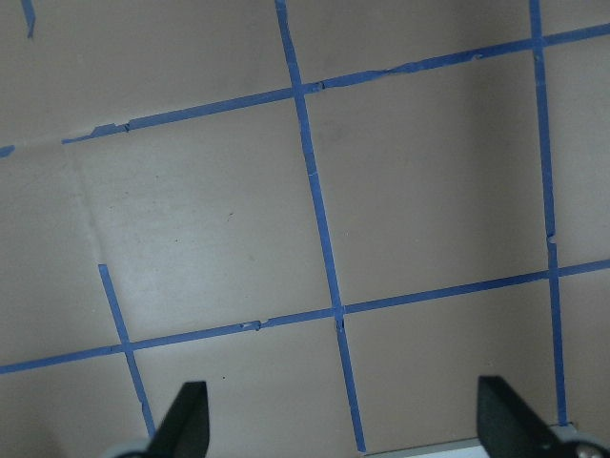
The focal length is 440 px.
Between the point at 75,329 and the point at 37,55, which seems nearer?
the point at 37,55

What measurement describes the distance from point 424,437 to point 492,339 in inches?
5.77

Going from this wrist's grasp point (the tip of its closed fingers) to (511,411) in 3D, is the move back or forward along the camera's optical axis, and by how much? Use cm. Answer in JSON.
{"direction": "back", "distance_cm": 4.0}

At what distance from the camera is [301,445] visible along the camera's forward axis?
53.8 cm

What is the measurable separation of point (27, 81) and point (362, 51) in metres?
0.341

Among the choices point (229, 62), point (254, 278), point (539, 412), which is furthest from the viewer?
point (539, 412)

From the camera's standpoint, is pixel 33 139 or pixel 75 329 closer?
pixel 33 139

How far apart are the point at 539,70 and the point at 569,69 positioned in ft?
0.095

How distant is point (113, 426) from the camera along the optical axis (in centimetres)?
53.7

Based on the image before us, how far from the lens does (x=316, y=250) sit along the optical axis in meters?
0.483

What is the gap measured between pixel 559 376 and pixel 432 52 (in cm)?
39.2

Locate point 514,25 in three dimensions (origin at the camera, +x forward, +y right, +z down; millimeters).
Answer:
(429, 201, -198)

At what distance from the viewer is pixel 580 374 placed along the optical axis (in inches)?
20.12

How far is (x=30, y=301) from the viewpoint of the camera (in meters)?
0.502

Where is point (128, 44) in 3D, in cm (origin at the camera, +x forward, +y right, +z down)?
(43.9, -17.7, -18.3)

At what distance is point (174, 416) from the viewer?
0.122 meters

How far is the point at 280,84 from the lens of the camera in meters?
0.445

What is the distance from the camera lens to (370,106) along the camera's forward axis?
0.448 meters

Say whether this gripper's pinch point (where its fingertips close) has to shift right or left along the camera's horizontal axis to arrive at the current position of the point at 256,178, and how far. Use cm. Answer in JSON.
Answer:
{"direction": "left", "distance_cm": 6.5}

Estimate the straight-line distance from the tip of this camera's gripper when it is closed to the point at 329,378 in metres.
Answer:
0.376

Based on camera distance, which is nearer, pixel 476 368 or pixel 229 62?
pixel 229 62

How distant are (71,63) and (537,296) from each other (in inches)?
21.62

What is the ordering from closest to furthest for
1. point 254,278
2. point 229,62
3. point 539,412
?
1. point 229,62
2. point 254,278
3. point 539,412

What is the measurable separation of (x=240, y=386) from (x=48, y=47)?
0.418 m

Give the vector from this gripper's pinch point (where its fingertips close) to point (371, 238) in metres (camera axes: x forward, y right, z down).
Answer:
(0.319, 0.058, -0.048)

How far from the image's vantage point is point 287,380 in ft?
1.703

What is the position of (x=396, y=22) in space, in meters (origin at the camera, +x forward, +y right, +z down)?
(0.430, 0.087, -0.201)
